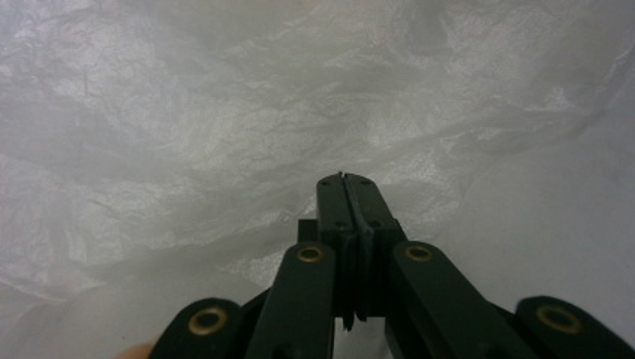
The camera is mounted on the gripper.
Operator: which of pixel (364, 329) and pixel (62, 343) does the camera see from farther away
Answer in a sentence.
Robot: Pixel (62, 343) is farther.
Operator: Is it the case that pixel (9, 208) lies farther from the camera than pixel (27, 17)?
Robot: no
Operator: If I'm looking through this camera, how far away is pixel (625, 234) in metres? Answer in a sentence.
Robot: It's 0.10 meters away.
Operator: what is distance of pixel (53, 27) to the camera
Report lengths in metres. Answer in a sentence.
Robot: It's 0.18 meters away.
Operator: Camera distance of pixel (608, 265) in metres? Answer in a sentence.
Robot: Pixel (608, 265) sits about 0.10 meters away.
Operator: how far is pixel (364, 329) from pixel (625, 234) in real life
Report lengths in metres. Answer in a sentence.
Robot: That's roughly 0.09 meters.
